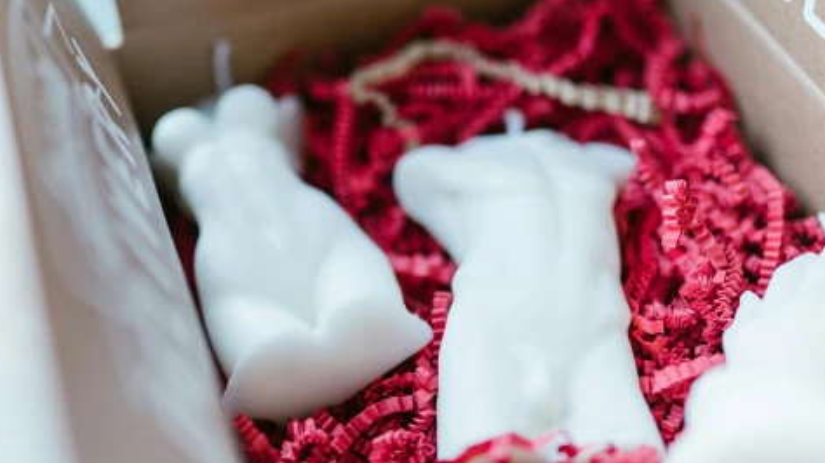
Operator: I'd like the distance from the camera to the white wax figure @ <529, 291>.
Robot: roughly 46.0 cm
